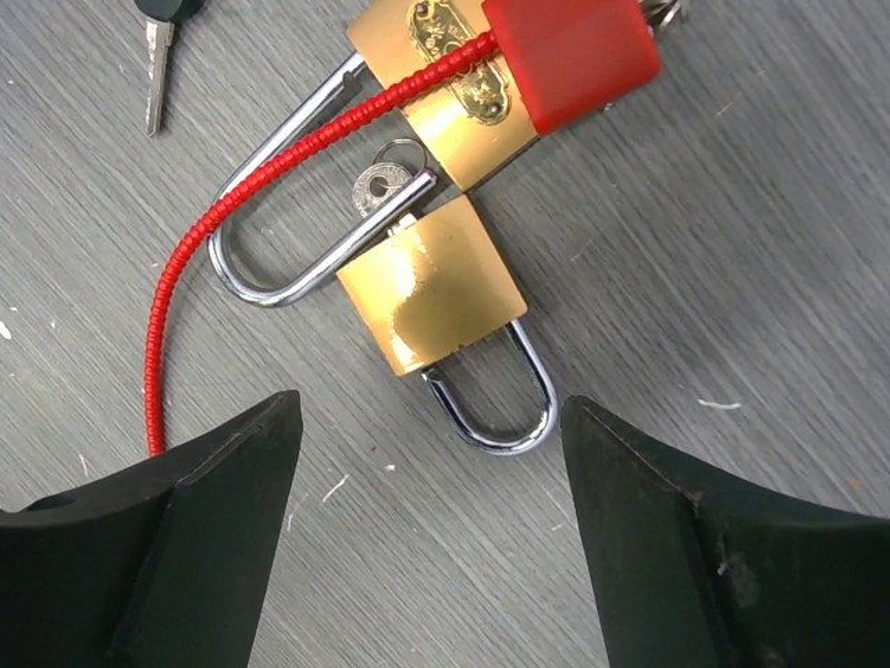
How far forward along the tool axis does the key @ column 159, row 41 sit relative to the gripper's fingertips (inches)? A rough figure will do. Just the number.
4

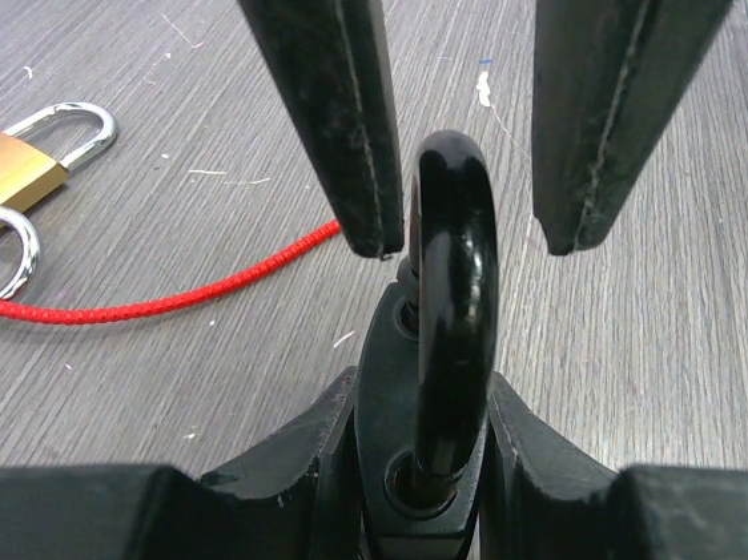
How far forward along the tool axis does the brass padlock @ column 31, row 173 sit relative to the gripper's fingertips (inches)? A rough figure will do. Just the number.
4

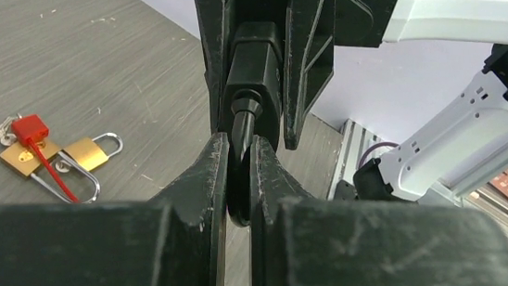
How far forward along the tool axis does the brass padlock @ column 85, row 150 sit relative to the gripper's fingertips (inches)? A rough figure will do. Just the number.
7

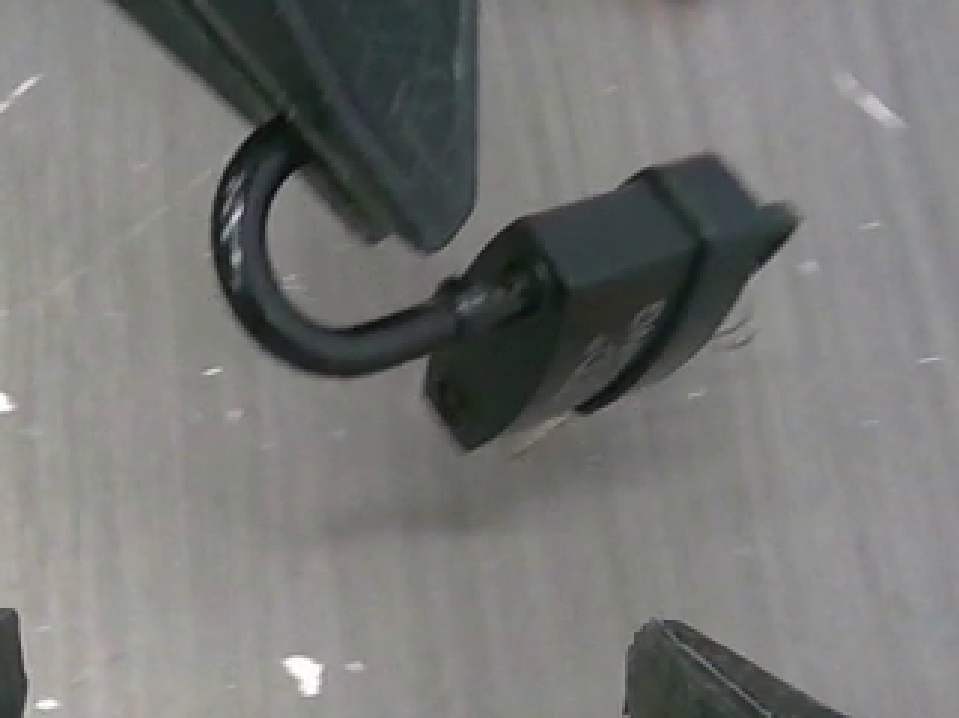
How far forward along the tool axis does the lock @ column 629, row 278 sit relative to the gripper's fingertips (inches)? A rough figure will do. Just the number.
3

